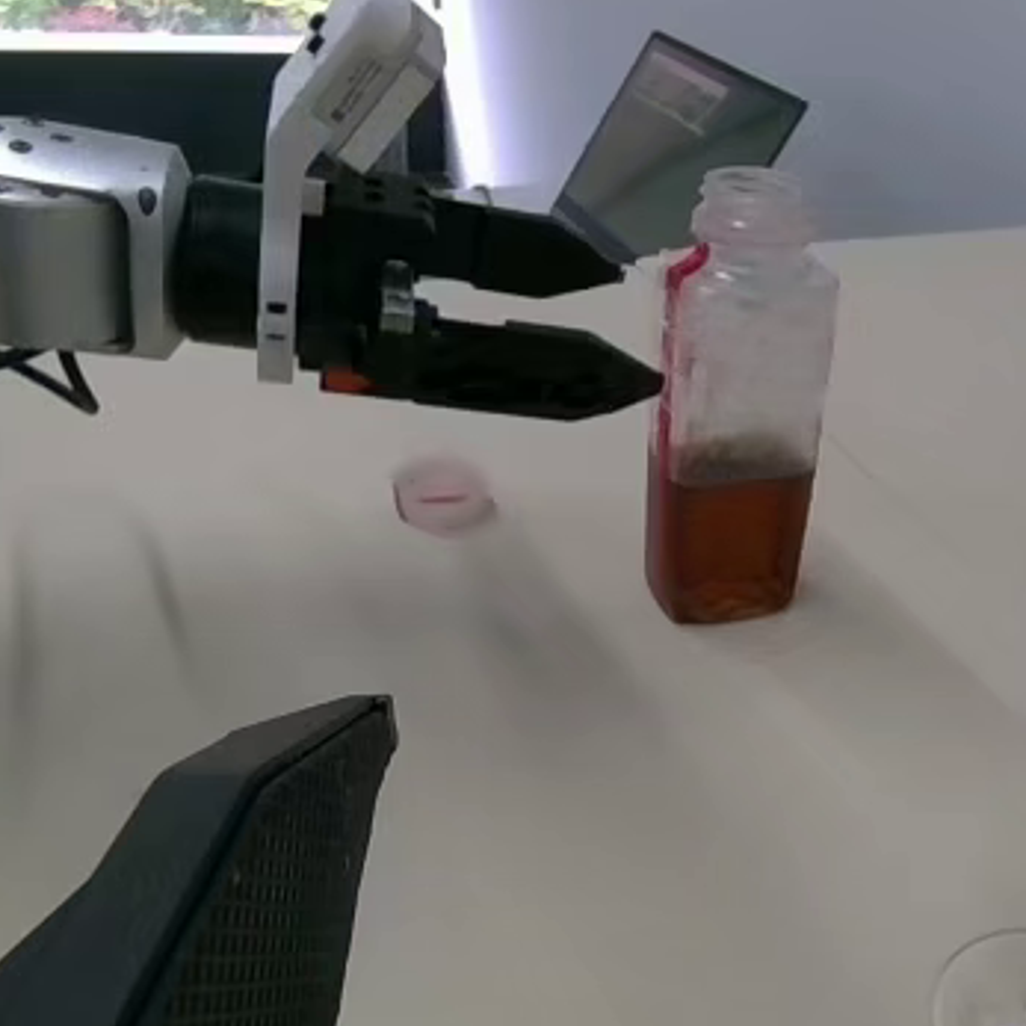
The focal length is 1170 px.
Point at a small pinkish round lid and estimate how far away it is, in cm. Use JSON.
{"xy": [442, 492], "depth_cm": 49.1}
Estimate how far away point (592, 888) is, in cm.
33.0
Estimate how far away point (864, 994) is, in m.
0.306
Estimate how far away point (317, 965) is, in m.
0.083
